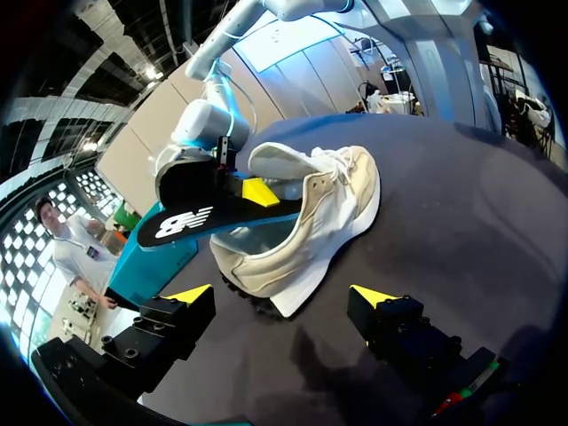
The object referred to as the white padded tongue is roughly 0.083 m long.
